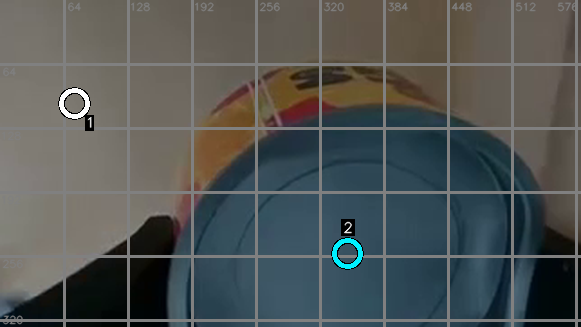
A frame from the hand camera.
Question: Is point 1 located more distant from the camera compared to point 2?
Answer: yes

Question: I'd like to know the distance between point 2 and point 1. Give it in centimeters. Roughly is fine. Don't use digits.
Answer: eleven centimetres

